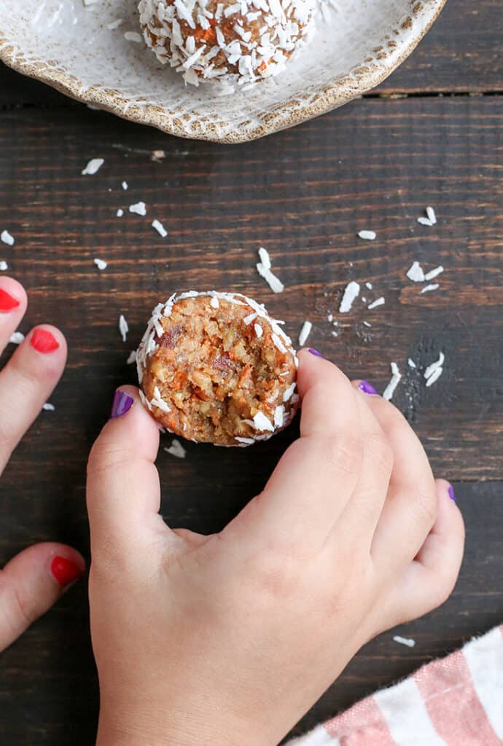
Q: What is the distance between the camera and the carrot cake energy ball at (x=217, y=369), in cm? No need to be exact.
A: About 24 cm.
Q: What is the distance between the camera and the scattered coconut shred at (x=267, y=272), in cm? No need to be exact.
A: About 26 cm.
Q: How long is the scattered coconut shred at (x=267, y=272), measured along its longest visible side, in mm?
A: Around 10 mm, longest side.
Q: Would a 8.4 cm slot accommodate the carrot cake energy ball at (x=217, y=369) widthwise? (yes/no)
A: Yes.
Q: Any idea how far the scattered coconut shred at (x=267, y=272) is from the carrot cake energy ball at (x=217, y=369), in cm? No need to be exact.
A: approx 3 cm
